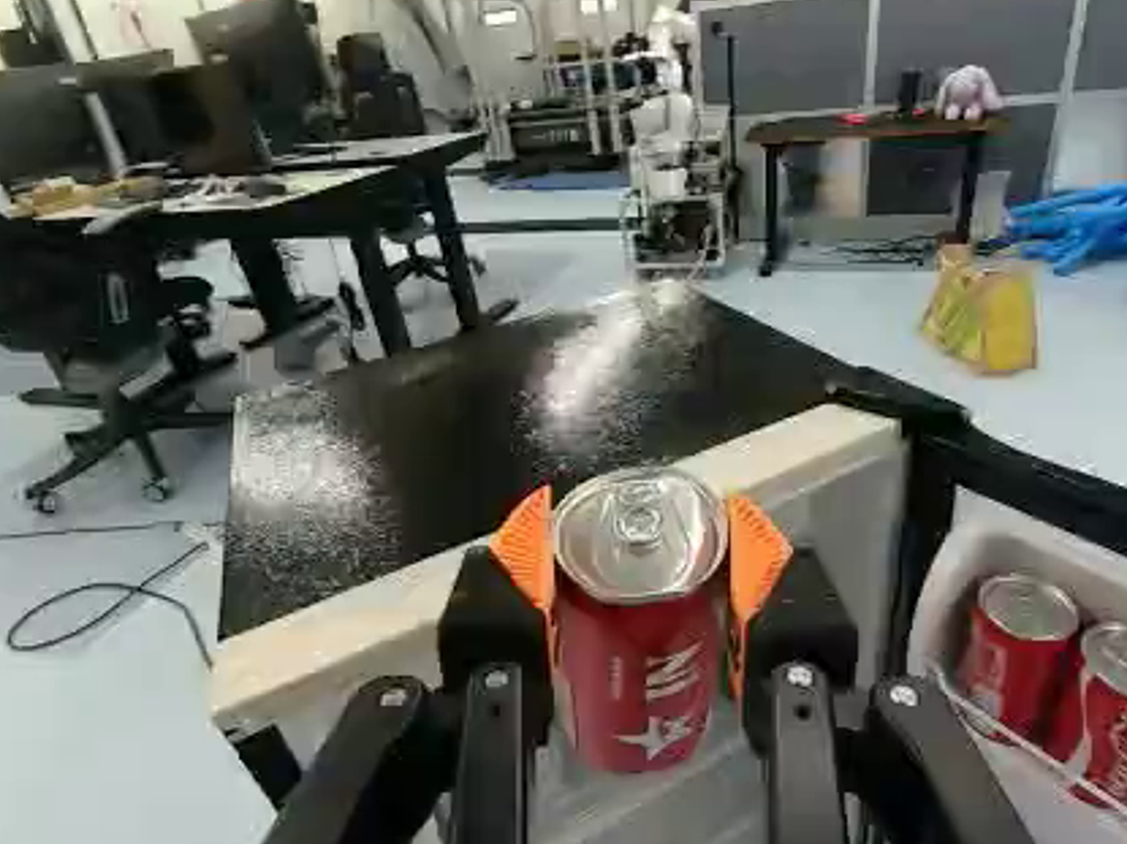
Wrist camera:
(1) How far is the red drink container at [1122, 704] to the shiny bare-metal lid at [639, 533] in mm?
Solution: 332 millimeters
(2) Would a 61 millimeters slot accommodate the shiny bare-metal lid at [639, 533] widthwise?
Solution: yes
